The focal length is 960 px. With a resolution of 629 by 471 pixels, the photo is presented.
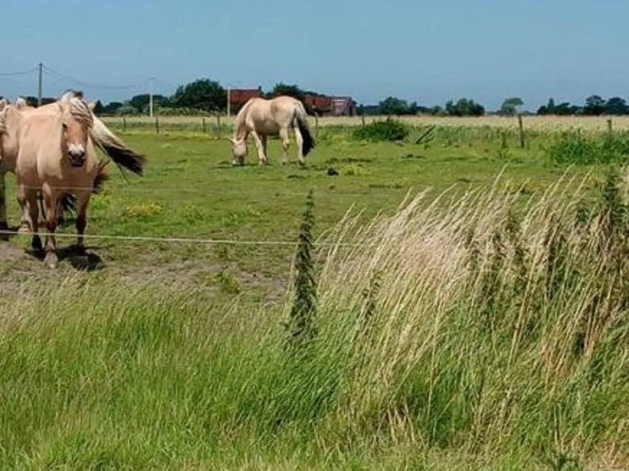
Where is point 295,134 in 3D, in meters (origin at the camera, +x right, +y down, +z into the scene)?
(-0.50, -2.65, 25.37)

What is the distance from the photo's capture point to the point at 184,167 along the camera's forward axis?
22947 millimetres

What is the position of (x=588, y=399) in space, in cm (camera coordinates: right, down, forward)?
(135, 81, 471)

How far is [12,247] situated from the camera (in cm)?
1115

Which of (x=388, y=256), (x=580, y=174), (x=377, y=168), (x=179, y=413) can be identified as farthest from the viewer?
(x=377, y=168)

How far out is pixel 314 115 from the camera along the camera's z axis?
1793 inches

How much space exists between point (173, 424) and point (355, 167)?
16.4 metres

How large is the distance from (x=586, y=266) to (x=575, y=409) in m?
0.95

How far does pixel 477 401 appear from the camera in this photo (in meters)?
4.68

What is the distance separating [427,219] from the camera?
5.80m

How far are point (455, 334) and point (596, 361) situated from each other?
73 cm

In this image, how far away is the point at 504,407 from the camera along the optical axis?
15.1 feet

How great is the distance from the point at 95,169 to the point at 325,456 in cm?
678

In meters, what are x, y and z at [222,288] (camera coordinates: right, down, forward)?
(-0.83, 0.48, 8.71)

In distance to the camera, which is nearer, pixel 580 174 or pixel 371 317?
pixel 371 317

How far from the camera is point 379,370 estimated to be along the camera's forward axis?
15.9 ft

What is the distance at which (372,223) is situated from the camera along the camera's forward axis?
6031 millimetres

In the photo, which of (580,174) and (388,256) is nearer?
(388,256)

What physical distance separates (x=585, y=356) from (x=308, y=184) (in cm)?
1322

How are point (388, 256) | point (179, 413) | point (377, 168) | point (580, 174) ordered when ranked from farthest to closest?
point (377, 168)
point (580, 174)
point (388, 256)
point (179, 413)

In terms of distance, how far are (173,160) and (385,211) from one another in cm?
1627

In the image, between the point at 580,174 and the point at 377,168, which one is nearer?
the point at 580,174

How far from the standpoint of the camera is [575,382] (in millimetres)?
4777
